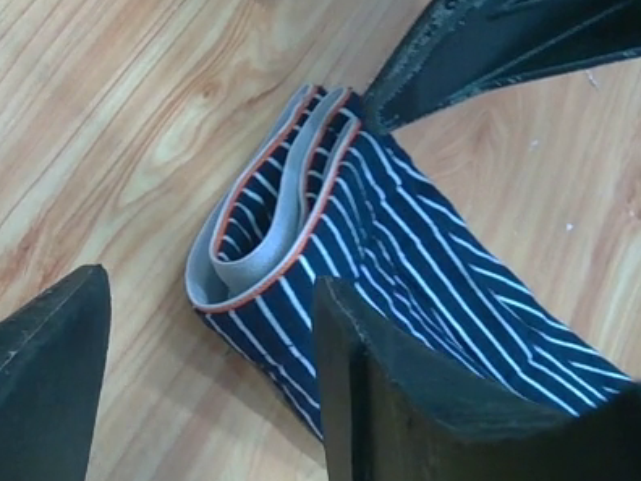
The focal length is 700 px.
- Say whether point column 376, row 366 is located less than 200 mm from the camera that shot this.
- yes
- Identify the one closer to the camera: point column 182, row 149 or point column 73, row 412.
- point column 73, row 412
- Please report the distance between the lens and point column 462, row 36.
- 150 mm
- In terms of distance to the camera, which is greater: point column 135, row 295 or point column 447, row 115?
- point column 447, row 115
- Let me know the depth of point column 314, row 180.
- 177 mm
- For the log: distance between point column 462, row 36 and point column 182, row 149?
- 79 mm
